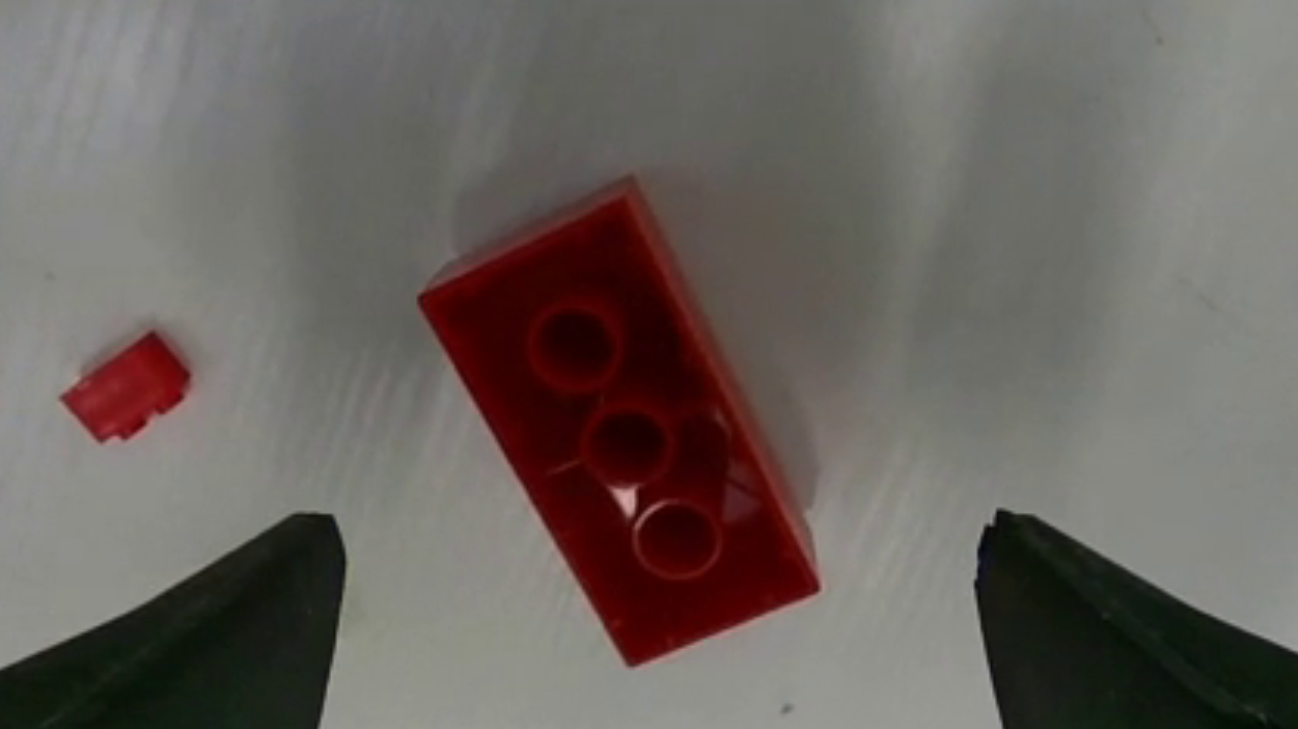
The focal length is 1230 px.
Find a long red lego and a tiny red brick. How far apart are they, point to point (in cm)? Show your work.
Long red lego: pixel (574, 331), depth ~ 16.7 cm
Tiny red brick: pixel (126, 394), depth ~ 18.6 cm
Difference in the image plane ~ 7.0 cm
Depth difference = 18.6 - 16.7 = 1.9 cm
Distance = sqrt(difference in the image plane**2 + depth difference**2) = sqrt(7.0**2 + 1.9**2) = 7.3 cm
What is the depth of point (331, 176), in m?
0.179
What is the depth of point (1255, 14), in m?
0.167
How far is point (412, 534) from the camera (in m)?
0.198
